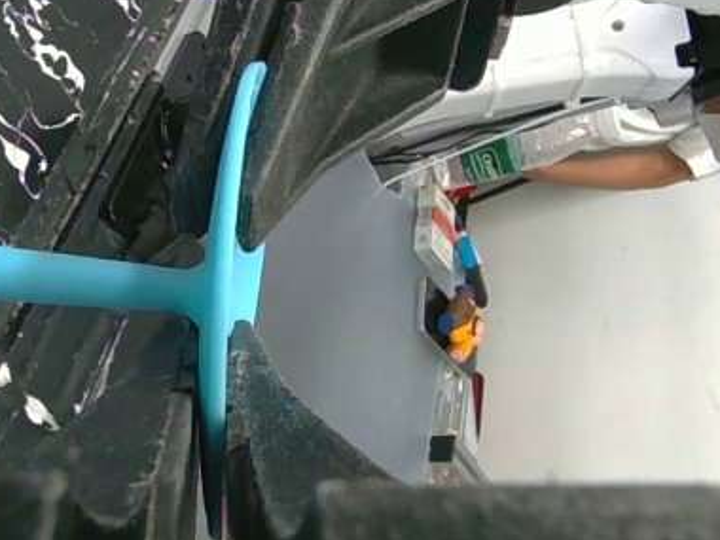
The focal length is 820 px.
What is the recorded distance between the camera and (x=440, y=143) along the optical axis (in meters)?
0.89

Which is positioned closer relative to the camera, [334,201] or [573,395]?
[334,201]

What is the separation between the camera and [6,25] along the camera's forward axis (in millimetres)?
454

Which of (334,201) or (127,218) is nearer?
(127,218)

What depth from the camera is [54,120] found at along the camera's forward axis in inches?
18.84

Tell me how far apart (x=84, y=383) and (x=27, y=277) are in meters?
0.04

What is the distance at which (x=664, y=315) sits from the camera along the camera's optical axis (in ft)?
8.86

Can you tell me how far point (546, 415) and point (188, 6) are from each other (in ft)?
7.43

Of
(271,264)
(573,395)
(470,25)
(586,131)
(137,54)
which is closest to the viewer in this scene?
(470,25)

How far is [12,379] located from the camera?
0.43 metres

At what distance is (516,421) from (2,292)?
2.69 metres

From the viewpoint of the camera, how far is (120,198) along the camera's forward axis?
518 mm

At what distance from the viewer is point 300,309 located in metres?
0.71

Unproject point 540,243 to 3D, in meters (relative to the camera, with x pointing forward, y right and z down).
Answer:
(3.066, 0.627, -0.099)

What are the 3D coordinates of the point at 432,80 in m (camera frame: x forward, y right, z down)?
(0.184, 0.015, -0.042)

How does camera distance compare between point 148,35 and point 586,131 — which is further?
point 586,131

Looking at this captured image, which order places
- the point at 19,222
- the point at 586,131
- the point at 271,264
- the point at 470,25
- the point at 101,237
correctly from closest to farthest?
1. the point at 470,25
2. the point at 19,222
3. the point at 101,237
4. the point at 271,264
5. the point at 586,131

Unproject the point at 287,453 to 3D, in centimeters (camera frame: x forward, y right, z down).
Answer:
(8.8, -0.8, 1.9)

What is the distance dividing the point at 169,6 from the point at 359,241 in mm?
315

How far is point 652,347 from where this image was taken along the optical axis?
266.0 centimetres

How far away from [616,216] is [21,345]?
277.1cm

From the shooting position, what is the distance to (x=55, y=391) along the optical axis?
9.5 cm
